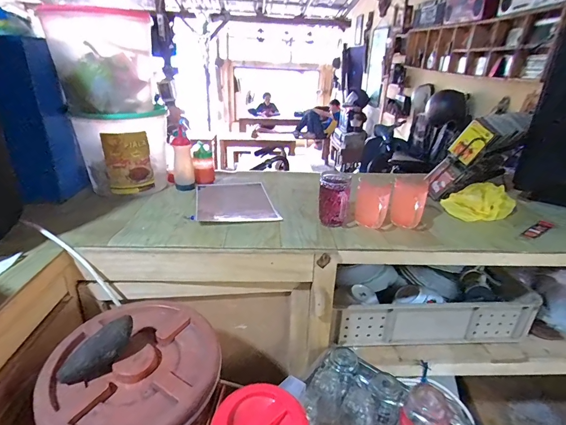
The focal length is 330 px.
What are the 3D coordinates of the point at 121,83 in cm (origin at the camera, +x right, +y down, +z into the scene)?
(-40.2, -32.0, 81.8)

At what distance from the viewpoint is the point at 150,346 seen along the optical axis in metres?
0.571

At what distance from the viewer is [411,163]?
8.759ft

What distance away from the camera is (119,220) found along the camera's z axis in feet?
2.696

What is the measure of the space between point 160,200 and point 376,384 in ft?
2.312

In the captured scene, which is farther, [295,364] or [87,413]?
[295,364]

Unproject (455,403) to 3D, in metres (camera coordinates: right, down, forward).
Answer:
(0.439, 0.487, 0.841)

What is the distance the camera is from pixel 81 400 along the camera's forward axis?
0.484 m

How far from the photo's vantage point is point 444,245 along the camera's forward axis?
72.8 centimetres

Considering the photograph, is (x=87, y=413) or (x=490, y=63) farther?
(x=490, y=63)

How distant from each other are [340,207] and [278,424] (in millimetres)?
466

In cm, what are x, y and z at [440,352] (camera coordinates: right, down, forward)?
(41.1, 36.6, 86.1)

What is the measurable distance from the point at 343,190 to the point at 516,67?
4.941 ft

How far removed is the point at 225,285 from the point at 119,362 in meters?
0.247

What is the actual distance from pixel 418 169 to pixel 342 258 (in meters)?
2.192

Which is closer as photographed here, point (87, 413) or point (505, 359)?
point (87, 413)

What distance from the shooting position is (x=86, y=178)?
2.970ft

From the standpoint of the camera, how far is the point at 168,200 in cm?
92.4

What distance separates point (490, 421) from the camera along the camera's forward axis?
1149 millimetres

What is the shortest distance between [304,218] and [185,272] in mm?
317

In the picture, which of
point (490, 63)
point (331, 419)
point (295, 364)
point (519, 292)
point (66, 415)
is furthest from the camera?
point (490, 63)

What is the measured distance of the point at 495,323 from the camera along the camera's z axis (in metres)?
0.880

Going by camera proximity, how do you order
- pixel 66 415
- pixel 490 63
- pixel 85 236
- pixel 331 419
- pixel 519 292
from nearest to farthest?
pixel 66 415 → pixel 331 419 → pixel 85 236 → pixel 519 292 → pixel 490 63
